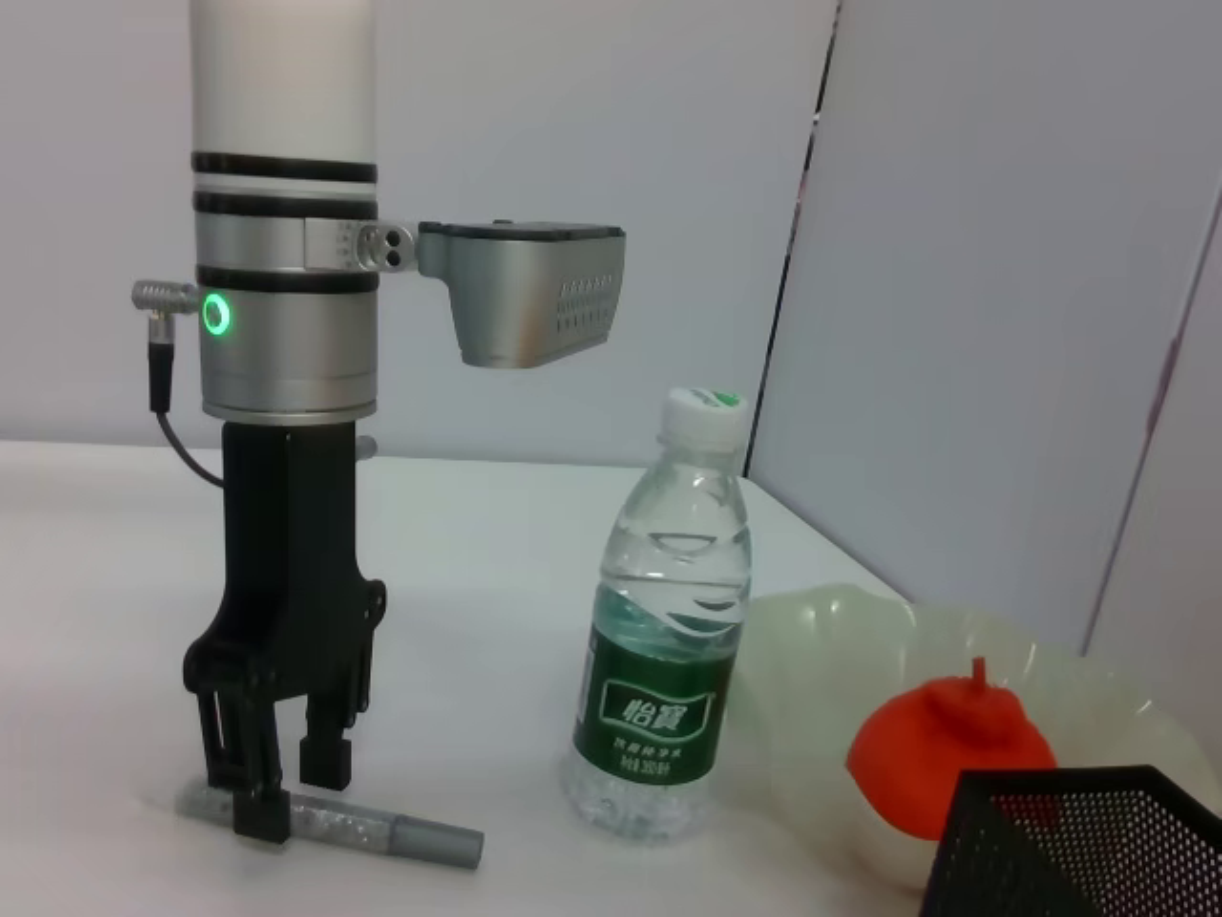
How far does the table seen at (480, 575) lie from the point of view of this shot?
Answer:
68.7 centimetres
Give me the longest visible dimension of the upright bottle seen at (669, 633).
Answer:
17.8 centimetres
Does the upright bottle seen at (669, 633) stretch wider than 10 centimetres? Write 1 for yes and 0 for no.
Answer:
0
